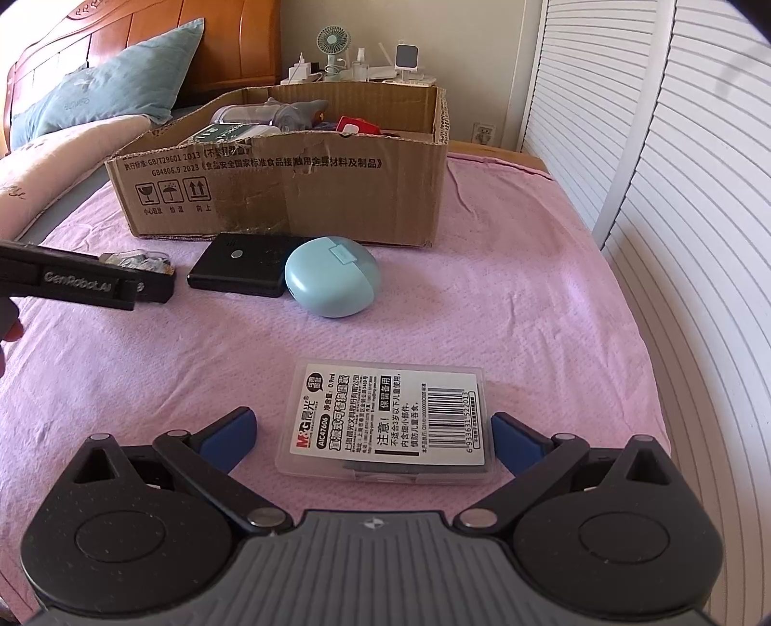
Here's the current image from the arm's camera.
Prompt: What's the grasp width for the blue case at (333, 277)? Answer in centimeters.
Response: roughly 4.9 centimeters

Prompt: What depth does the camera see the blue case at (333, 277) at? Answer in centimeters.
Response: roughly 18.7 centimeters

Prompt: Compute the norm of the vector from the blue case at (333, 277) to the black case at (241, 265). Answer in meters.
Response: roughly 0.067 meters

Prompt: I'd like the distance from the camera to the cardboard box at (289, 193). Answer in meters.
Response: roughly 0.210 meters

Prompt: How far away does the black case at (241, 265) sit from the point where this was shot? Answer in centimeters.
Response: roughly 21.0 centimeters

